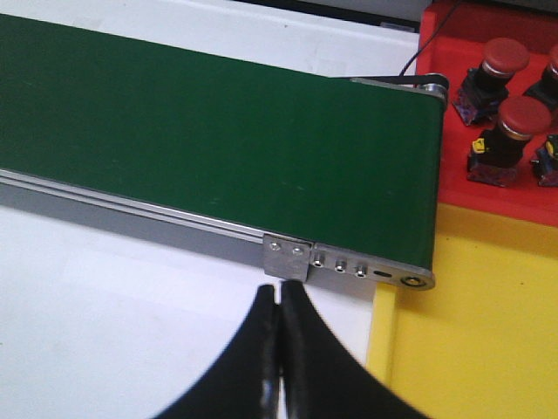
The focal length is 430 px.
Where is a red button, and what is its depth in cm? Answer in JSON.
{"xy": [506, 56], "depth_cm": 36.2}
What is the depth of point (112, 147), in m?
0.317
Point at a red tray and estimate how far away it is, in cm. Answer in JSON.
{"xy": [454, 51], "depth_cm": 47.3}
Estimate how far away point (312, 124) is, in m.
0.331
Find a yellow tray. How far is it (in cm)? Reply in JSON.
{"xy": [466, 348], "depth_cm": 31.3}
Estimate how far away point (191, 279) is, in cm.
34.1
